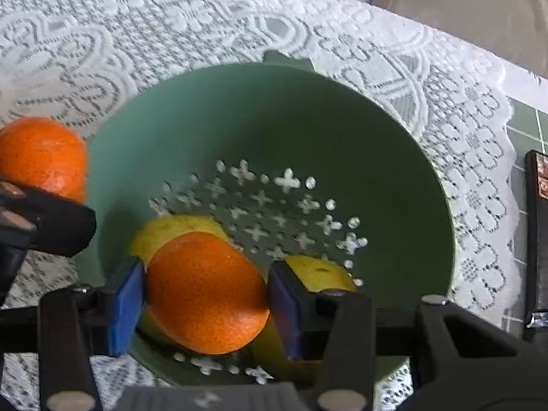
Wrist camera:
is the orange @ [206, 294] thinner than 6 centimeters across Answer: Yes
Tell me how far into the scene the green colander sits, measured from the camera. Answer: Looking through the camera, the green colander is about 31.7 centimeters away.
